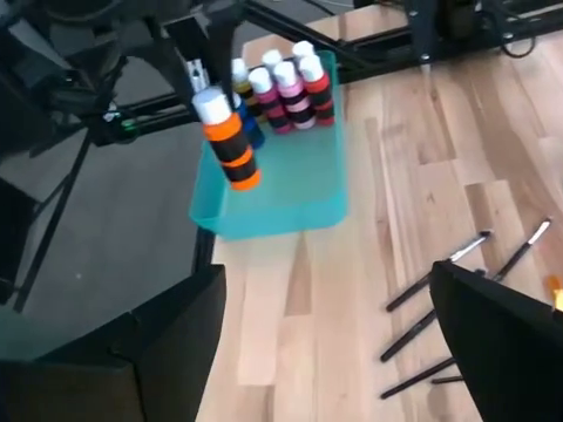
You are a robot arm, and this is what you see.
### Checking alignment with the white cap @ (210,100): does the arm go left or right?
My answer: left.

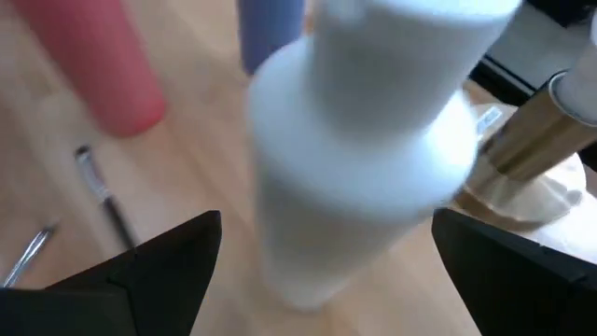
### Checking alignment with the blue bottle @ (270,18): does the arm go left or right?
My answer: left.

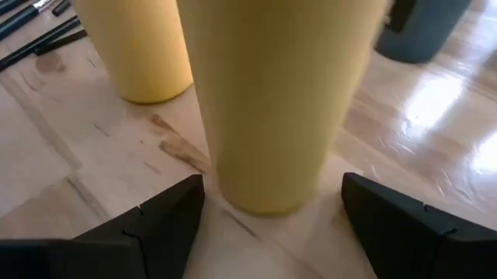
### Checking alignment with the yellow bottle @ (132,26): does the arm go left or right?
My answer: left.

